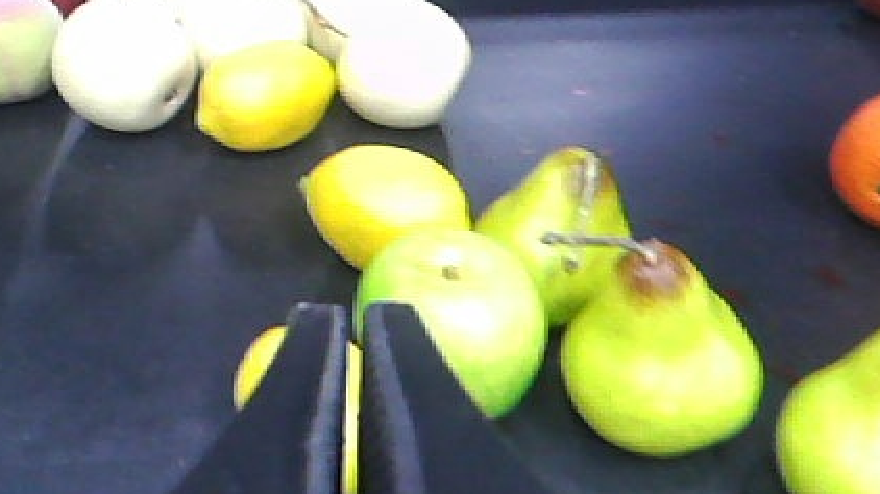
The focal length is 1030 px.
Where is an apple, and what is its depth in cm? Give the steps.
Location: (470, 290)
Edges: (376, 255), (541, 360)
Size in the image = √((541 - 376)² + (360 - 255)²) = 196 px
Actual size ≈ 8.1 cm
Depth = focal length · actual size / size in the image = 1030 · 8.1 / 196 = 42.6 cm
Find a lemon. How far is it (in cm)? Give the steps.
Location: (374, 192)
Edges: (314, 222), (449, 172)
Size in the image = √((449 - 314)² + (222 - 172)²) = 144 px
Actual size ≈ 7.2 cm
Depth = focal length · actual size / size in the image = 1030 · 7.2 / 144 = 51.5 cm
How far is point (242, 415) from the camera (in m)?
0.090
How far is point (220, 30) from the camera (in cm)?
65.7
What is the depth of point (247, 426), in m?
0.088
